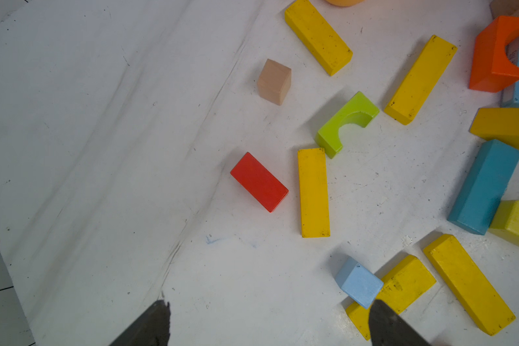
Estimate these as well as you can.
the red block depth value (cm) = 22.9
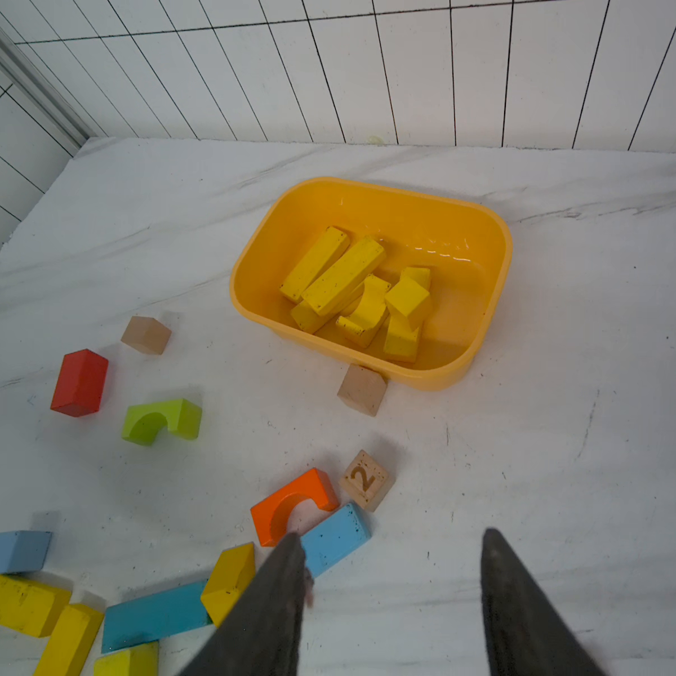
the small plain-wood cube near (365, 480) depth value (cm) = 29.1
